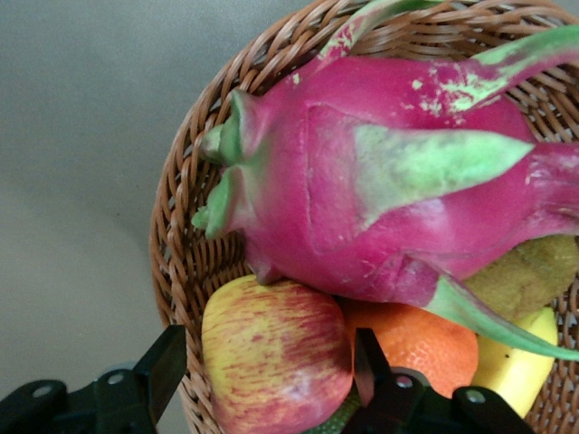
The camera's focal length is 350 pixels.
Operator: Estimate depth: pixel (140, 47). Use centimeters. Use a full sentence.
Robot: Looking through the camera, pixel (140, 47) is about 19.8 centimeters away.
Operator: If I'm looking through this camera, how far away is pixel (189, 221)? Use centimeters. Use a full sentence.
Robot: Pixel (189, 221) is at a depth of 16.0 centimeters.
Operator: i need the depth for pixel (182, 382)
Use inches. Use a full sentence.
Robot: Pixel (182, 382) has a depth from the camera of 6.9 inches.
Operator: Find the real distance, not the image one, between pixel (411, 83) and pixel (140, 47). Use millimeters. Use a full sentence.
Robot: Pixel (411, 83) and pixel (140, 47) are 163 millimeters apart.
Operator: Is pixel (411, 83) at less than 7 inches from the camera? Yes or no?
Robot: Yes
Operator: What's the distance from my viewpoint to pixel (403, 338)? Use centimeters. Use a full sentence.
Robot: The distance between the lens and pixel (403, 338) is 15.5 centimeters.
